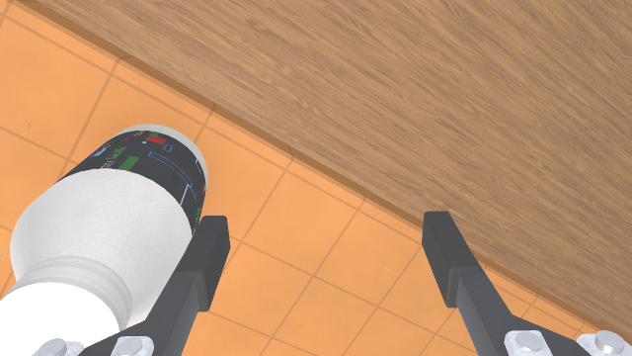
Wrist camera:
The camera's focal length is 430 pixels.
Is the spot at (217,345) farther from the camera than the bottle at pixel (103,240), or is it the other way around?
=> The spot at (217,345) is the more distant one.
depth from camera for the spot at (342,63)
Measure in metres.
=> Its depth is about 1.158 m.
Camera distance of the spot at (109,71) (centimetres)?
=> The spot at (109,71) sits about 20.5 cm away.
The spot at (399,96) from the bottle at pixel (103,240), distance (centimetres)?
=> About 115.6 cm apart.
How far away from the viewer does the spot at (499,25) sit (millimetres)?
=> Depth: 1192 mm.
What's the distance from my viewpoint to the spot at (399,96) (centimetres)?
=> The camera is 121.2 cm from the spot at (399,96).
